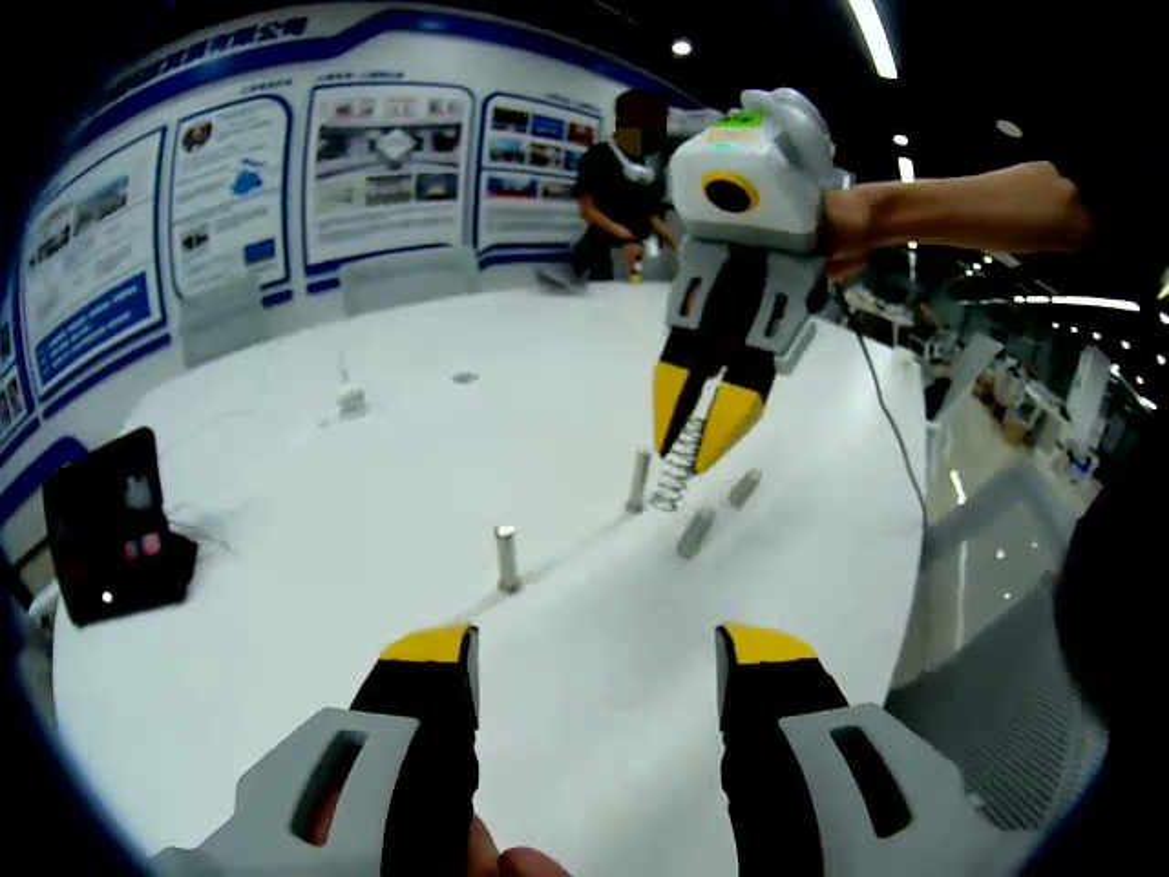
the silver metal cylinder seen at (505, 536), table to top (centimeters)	5.8
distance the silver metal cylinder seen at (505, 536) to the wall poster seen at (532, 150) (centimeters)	257.4
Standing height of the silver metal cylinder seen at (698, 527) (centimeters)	1.6
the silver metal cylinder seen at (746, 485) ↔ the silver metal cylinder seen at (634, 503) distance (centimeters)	12.0
